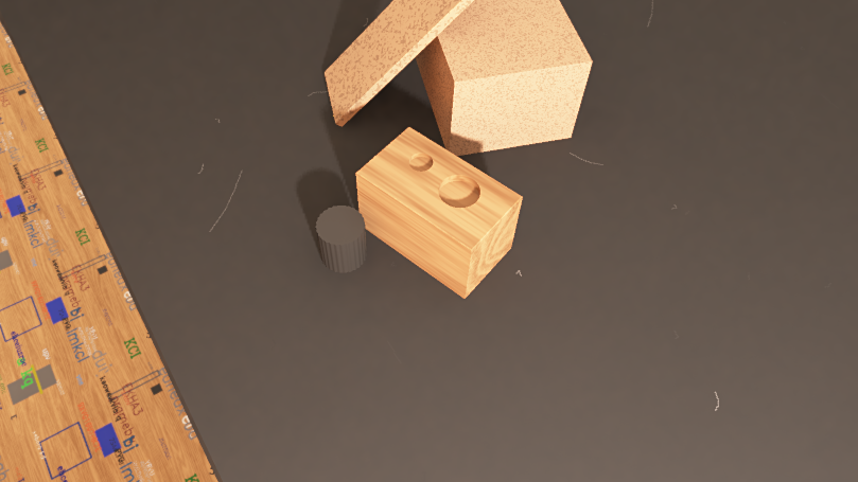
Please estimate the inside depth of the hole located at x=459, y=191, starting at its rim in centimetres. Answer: 0.5
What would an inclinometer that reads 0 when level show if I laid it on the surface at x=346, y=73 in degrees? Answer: 46
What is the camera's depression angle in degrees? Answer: 56
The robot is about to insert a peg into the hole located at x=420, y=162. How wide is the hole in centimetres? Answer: 1.3
